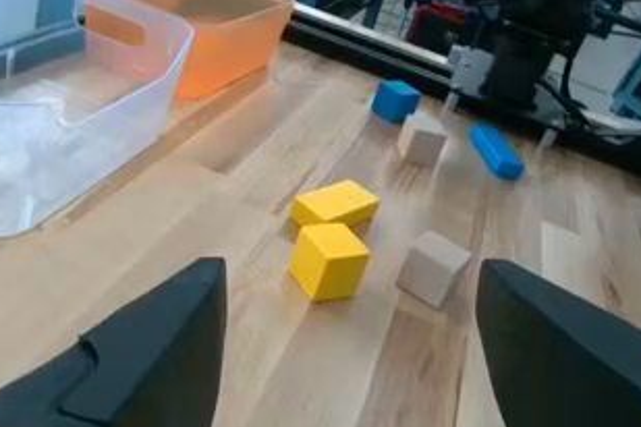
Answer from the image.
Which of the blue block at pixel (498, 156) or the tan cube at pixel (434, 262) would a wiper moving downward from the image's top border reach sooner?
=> the blue block
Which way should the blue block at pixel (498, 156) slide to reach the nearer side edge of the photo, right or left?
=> right
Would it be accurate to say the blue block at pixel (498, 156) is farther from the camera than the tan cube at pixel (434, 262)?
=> yes
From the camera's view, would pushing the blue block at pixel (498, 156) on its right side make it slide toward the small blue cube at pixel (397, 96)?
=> yes
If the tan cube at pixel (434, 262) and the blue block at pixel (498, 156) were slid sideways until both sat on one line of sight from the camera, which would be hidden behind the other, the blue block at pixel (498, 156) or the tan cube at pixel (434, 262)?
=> the blue block
